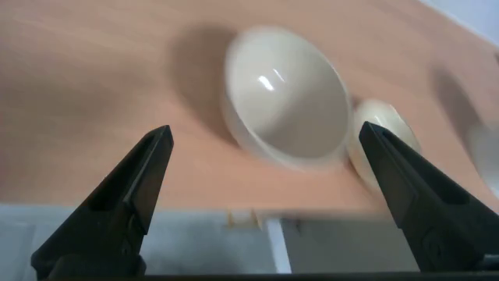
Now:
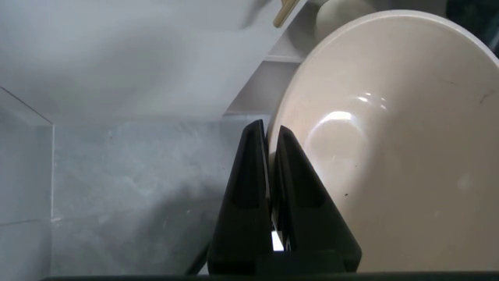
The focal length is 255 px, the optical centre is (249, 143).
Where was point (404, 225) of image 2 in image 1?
out of view
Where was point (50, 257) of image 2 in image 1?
out of view
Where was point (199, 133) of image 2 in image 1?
[168, 229]
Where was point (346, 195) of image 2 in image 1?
out of view
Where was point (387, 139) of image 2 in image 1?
out of view
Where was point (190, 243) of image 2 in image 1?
out of view
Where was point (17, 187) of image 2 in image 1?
out of view
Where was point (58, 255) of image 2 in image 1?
out of view
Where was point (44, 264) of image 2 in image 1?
out of view
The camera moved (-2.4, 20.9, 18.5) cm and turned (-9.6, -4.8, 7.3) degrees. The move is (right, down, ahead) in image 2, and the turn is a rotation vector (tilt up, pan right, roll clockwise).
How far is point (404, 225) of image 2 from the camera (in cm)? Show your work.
Same point in image 1: out of view, so can't triangulate
Estimated depth ≈ 15.6 cm
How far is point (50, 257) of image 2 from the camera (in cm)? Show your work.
Same point in image 1: out of view, so can't triangulate
Estimated depth ≈ 60.2 cm
